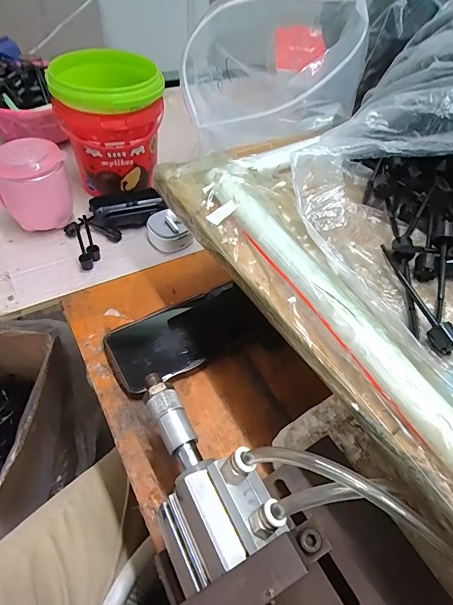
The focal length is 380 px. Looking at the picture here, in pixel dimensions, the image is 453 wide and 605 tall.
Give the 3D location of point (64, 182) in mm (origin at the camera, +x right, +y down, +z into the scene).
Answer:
(-206, -152, 481)

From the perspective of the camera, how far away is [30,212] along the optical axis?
48.4 centimetres

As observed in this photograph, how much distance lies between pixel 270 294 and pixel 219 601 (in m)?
0.17

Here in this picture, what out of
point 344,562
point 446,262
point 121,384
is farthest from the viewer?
point 121,384

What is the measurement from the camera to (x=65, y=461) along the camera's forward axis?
74.0 centimetres

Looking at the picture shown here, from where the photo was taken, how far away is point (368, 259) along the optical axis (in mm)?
280

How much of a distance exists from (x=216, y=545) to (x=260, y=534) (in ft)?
0.09

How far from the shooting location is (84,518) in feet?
1.38

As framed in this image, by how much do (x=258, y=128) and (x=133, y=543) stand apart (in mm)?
478

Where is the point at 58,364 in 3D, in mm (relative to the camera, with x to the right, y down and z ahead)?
(-311, 114, 699)

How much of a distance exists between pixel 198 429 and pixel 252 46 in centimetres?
75.7

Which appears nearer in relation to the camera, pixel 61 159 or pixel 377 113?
pixel 377 113

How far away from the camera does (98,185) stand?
1.711 feet

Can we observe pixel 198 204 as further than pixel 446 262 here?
Yes

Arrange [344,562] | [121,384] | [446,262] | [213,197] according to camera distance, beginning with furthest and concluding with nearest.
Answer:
[121,384], [213,197], [446,262], [344,562]

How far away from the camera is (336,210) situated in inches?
10.87

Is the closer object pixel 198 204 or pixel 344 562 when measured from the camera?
pixel 344 562

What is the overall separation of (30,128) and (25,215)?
0.17 meters

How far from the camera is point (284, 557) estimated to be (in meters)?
0.18

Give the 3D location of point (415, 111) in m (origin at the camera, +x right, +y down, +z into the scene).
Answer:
(0.133, -0.134, 0.265)

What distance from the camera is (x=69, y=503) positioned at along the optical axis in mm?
433

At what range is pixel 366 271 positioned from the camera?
266 mm

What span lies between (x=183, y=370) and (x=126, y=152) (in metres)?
0.29
